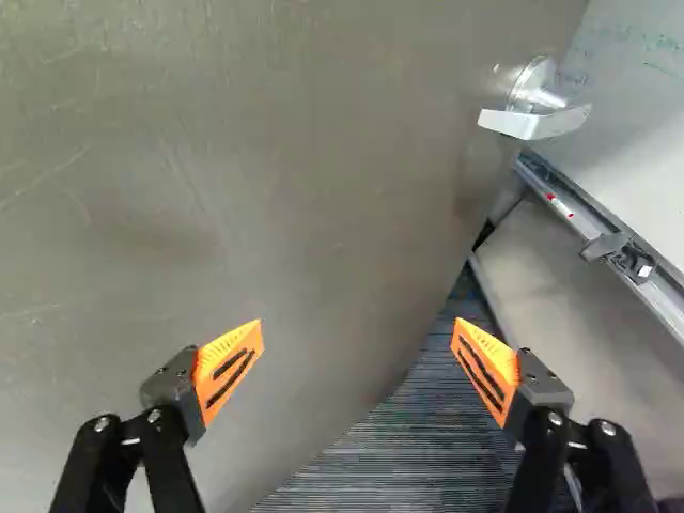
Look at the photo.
[request] I'd like the distance from the camera to the surface at (624, 201). A rough figure will do.
[reply] Approximately 0.67 metres.
[request] I'd like the distance from the camera to the surface at (589, 31). A rough figure will do.
[reply] Approximately 0.73 metres.
[request] Tell me the distance from the camera to the surface at (307, 265). A rough figure will do.
[reply] Approximately 0.26 metres.
[request] The surface at (444, 76) closer than 0.43 metres to the lens? Reply YES or NO.
[reply] YES.
[request] I want to know how far the surface at (253, 283) is from the camera. A rough figure will do.
[reply] Approximately 0.23 metres.
[request] Straight-line distance, the surface at (244, 243) to the surface at (444, 76)? A rough figure will do.
[reply] Approximately 0.22 metres.
[request] Work out how far the surface at (244, 243) is from the camera's viewpoint. A rough figure will do.
[reply] Approximately 0.20 metres.
